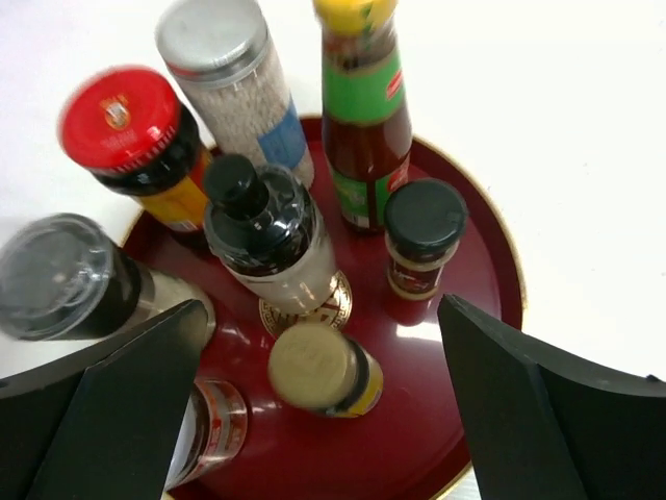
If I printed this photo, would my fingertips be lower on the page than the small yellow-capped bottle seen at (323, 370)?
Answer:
no
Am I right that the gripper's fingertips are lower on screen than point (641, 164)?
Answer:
yes
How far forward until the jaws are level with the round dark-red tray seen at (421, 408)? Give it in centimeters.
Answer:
approximately 1.3 centimeters
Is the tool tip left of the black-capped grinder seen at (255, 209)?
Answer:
no
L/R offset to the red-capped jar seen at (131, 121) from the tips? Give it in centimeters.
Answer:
9.8 centimeters left
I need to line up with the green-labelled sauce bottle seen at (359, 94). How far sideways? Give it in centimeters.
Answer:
1.7 centimeters right
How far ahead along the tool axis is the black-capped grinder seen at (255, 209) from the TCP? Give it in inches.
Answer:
approximately 2.3 inches
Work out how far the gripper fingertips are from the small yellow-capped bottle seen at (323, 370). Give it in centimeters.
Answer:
approximately 2.6 centimeters
